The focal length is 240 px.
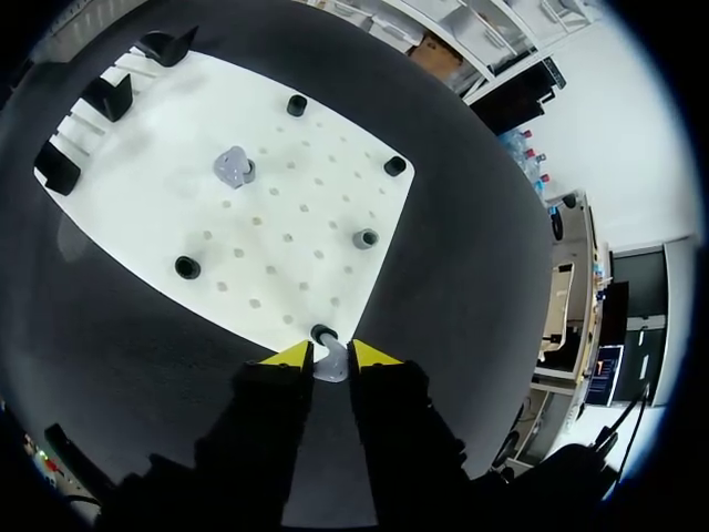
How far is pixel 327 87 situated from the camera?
0.152 m

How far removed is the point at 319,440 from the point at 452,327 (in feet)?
0.452

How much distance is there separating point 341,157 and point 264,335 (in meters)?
0.118

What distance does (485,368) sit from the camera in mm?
196

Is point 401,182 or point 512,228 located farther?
point 512,228

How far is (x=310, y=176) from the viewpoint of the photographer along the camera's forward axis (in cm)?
13.5

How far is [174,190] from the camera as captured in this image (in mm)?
103

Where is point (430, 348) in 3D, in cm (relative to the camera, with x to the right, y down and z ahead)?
(7.1, 7.1, 16.5)

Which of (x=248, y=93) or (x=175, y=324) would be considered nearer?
(x=175, y=324)

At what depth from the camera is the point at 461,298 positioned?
18.3cm

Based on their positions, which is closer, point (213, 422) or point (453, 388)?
point (213, 422)

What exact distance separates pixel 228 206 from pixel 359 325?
0.343 ft

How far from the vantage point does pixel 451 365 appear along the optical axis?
17.4 cm

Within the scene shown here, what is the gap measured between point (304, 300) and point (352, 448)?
0.123 meters

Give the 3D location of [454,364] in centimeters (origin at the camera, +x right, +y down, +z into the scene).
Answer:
(10.2, 9.4, 17.6)

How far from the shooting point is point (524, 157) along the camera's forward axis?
1.078 metres

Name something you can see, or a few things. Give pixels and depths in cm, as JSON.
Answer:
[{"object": "earbud", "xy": [330, 366], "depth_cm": 9.6}]

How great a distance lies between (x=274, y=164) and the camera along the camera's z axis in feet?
0.415
